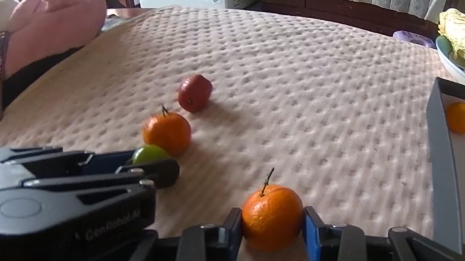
Q: A gripper sweeps horizontally across the image from the right edge to the left edge. Which does it pass first, the green fruit near 150,154 or the stemmed tangerine near 273,217?
A: The stemmed tangerine.
Q: In the camera's image, would moving the stemmed tangerine near 273,217 straight to the right head it toward the orange fruit near 461,118?
A: Yes.
Q: To group a napkin with the pink plush toy near 57,17, which side of the photo, right or left, should it be placed on?
A: Left.
Q: Would nudging the pink plush toy near 57,17 rightward in the camera's view give it more room from the green fruit near 150,154?
A: No.
Q: Sorting items by how far they are from the camera, farthest first, does the green fruit near 150,154 come after the pink plush toy near 57,17?
A: Yes.
